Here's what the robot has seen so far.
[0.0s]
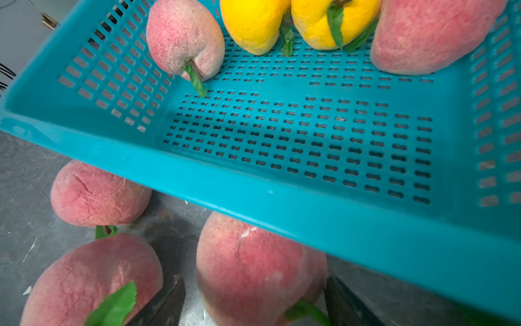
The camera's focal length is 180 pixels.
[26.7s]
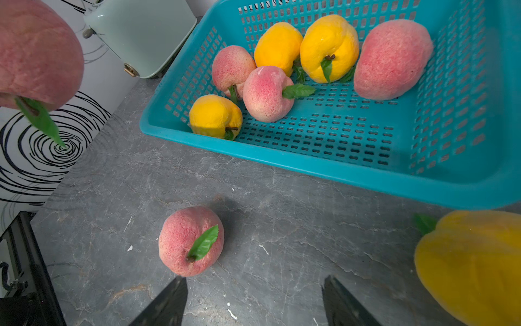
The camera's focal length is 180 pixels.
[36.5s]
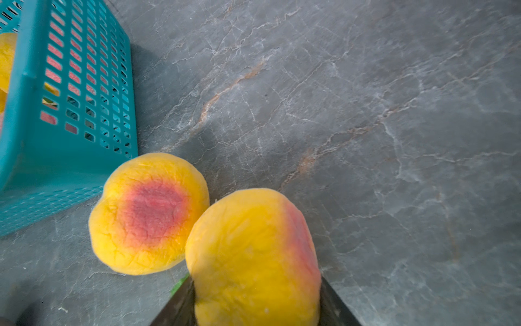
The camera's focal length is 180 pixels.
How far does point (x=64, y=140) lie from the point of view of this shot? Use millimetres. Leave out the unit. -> 123
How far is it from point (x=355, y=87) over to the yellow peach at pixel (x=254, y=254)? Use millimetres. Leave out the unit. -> 143
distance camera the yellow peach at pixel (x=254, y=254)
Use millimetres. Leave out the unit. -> 77
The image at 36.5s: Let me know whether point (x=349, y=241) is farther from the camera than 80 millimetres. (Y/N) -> Y
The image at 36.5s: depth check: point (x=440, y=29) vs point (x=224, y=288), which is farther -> point (x=440, y=29)
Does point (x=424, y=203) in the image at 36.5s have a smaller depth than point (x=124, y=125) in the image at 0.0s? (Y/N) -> Y
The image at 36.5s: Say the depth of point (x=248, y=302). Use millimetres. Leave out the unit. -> 72
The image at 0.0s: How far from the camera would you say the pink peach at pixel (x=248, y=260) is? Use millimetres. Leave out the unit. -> 78
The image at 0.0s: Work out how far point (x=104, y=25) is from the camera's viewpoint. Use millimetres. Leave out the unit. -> 176
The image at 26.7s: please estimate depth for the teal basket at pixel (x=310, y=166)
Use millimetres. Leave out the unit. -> 133
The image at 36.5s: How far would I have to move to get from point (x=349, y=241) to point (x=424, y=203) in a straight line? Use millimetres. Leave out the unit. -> 53
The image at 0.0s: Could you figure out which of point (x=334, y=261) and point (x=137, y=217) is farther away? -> point (x=137, y=217)
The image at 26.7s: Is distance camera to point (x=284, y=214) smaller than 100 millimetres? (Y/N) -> N
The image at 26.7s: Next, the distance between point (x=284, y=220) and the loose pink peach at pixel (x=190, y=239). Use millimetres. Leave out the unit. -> 111
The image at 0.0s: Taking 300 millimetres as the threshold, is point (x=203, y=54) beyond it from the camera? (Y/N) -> N
